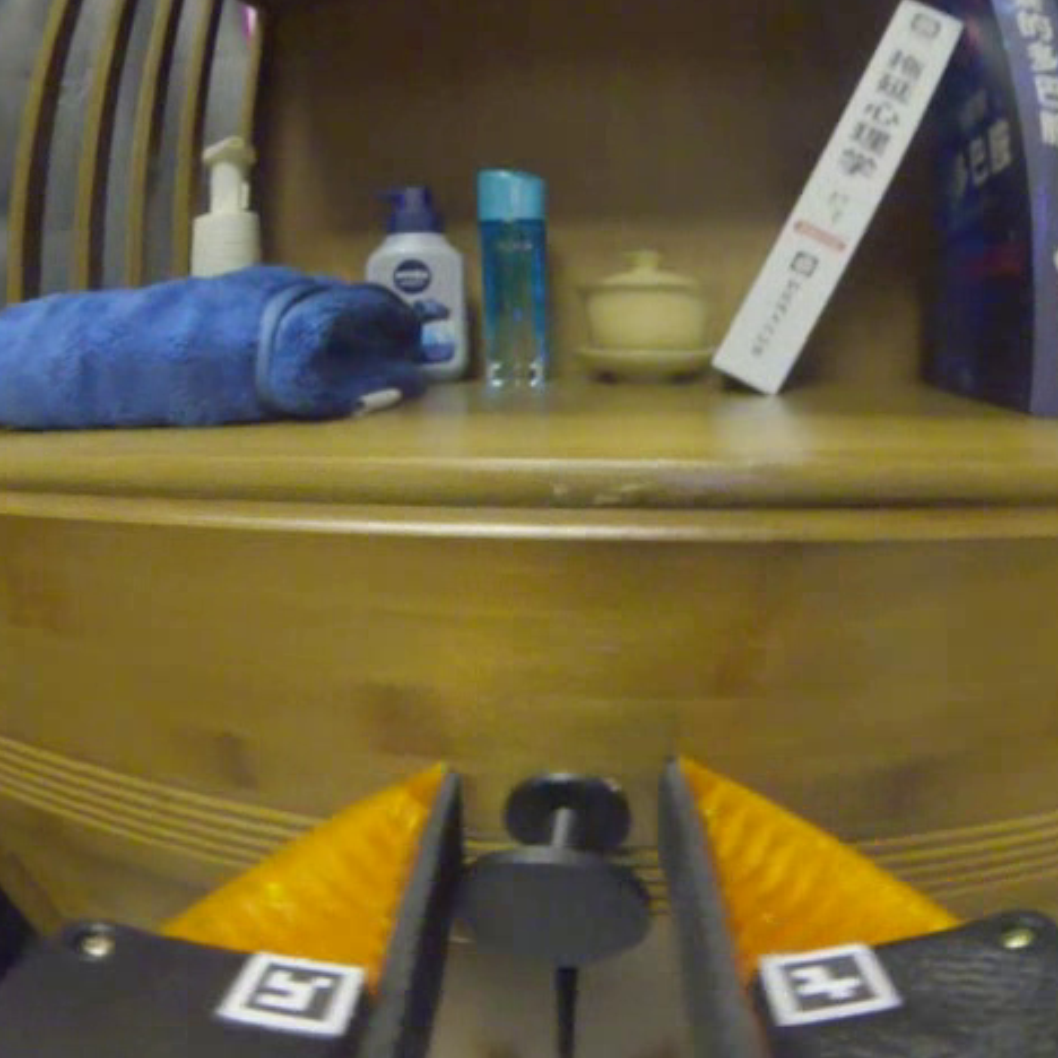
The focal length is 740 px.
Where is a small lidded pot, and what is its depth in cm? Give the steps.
Position in the image: (647, 313)
Edge pixels: (584, 315), (708, 315)
Apparent size = 708 − 584 = 124 px
True size ≈ 6.8 cm
Depth = focal length × true size ÷ apparent size = 740 × 6.8 ÷ 124 = 40.6 cm
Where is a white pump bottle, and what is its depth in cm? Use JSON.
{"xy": [224, 218], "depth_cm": 39.7}
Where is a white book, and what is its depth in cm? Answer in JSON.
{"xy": [839, 195], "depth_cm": 29.6}
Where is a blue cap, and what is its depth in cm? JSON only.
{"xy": [412, 213], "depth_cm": 41.7}
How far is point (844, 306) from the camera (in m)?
0.458
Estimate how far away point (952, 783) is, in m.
0.155
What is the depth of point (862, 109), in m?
0.282
